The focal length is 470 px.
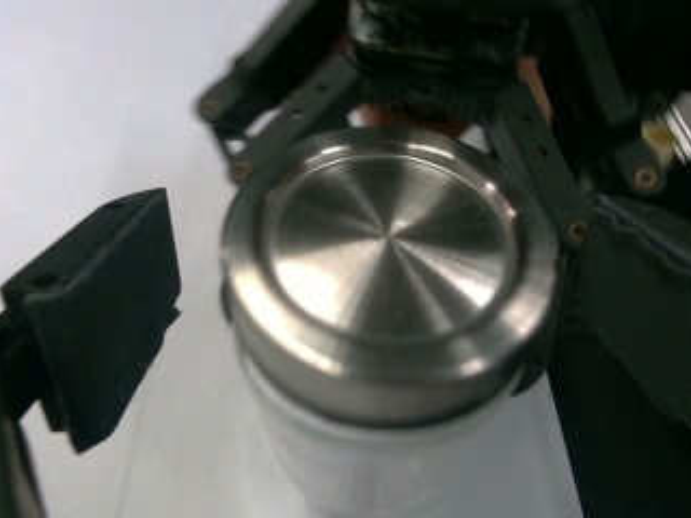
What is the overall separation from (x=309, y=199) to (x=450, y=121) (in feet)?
0.233

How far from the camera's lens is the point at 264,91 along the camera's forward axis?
0.141 meters

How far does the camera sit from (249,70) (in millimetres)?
134

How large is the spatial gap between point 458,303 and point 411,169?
35mm

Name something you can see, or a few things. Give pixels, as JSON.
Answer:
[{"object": "white bottle", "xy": [409, 462]}]

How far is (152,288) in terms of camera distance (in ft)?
0.286

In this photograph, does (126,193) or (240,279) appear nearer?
(240,279)

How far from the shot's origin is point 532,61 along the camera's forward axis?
14.6 cm

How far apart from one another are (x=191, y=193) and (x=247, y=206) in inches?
8.39

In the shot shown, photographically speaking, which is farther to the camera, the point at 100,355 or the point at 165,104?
the point at 165,104

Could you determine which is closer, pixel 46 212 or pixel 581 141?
pixel 581 141

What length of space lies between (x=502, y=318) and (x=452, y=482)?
151 millimetres

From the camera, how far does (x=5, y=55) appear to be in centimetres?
37.5

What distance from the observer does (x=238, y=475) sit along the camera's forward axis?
0.208m

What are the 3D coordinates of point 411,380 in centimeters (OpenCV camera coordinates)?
(1.2, 2.2, 8.3)

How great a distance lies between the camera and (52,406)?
70mm

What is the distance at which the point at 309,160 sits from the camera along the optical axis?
0.365 feet

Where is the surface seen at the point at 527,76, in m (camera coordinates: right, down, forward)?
(0.058, -0.058, 0.147)
